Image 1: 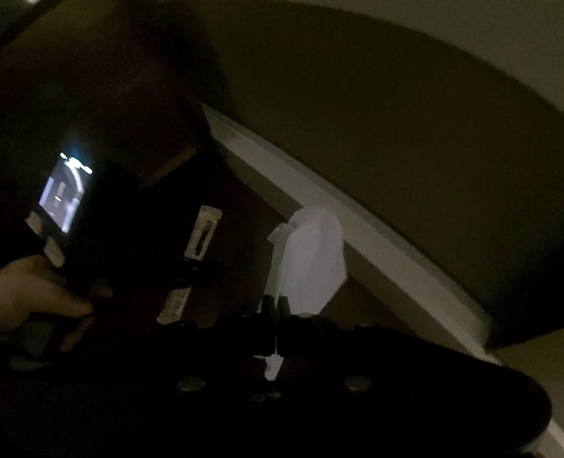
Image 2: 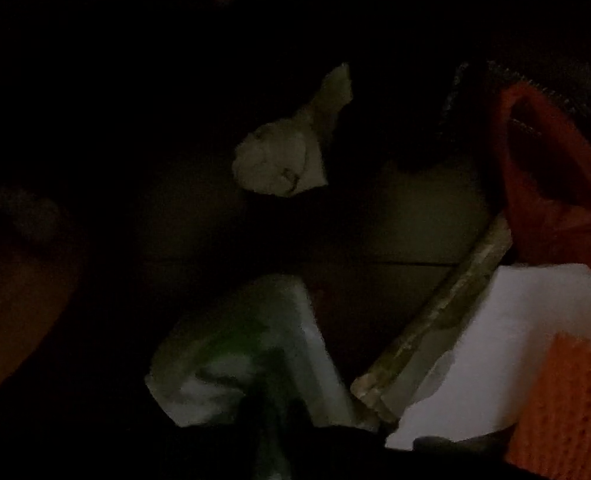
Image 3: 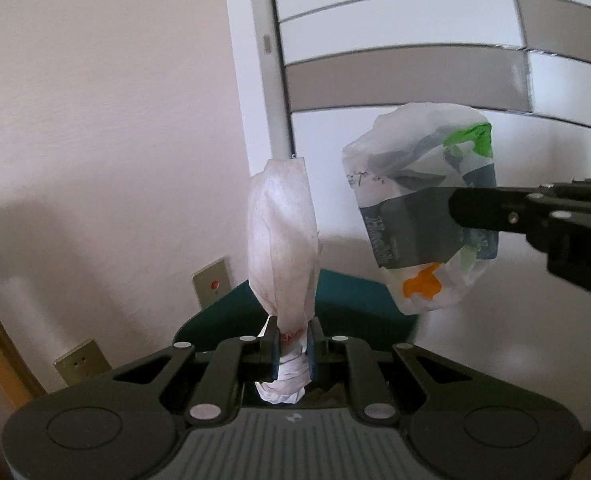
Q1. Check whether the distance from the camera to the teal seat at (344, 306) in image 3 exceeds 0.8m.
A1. no

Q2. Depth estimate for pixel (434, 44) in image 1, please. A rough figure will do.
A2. roughly 0.13m

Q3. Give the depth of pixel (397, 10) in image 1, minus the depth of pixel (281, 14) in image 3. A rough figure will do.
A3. -0.35m

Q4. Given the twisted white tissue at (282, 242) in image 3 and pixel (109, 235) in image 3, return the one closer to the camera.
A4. the twisted white tissue at (282, 242) in image 3

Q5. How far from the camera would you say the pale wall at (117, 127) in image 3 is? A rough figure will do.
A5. roughly 0.38m

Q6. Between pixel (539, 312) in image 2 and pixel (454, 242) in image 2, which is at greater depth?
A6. pixel (454, 242) in image 2

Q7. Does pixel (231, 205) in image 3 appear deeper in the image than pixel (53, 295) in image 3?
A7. yes

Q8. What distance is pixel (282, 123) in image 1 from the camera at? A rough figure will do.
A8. roughly 0.35m

